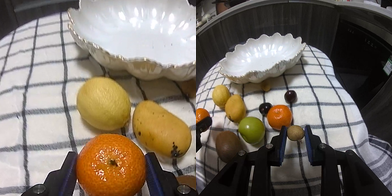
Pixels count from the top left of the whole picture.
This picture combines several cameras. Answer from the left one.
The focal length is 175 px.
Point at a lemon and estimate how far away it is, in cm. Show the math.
Location: (103, 104)
Edge pixels: (76, 101), (130, 106)
Span in the image = sqrt((130 - 76)**2 + (106 - 101)**2) = 54 px
Actual span ~ 5.8 cm
Distance from the camera = focal length * actual span / span in the image = 175 * 5.8 / 54 = 18.8 cm
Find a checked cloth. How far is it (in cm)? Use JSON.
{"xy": [14, 118], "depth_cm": 21.3}
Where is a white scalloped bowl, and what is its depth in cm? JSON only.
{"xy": [141, 67], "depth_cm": 18.7}
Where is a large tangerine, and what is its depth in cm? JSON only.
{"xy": [111, 169], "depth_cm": 9.6}
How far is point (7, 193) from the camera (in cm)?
15.4
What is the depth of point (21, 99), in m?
0.23
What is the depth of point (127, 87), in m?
0.24
